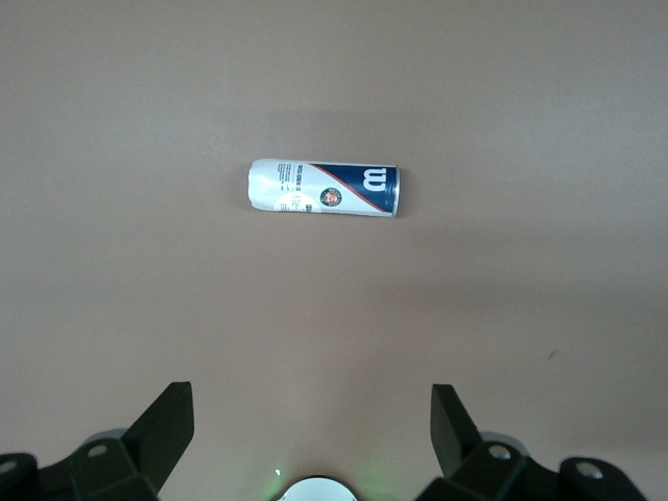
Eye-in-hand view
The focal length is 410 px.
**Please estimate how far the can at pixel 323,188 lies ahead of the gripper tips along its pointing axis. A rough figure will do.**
0.41 meters

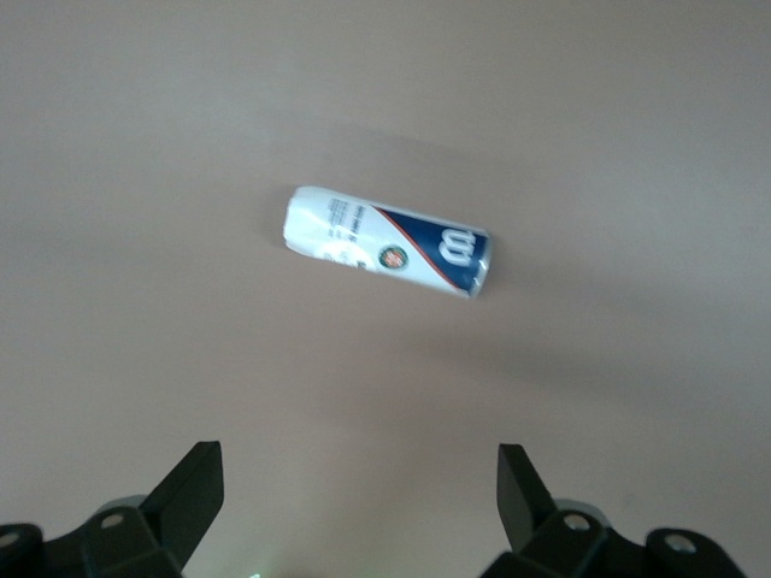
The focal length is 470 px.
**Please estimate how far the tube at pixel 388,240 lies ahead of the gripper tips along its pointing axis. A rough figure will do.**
0.32 meters

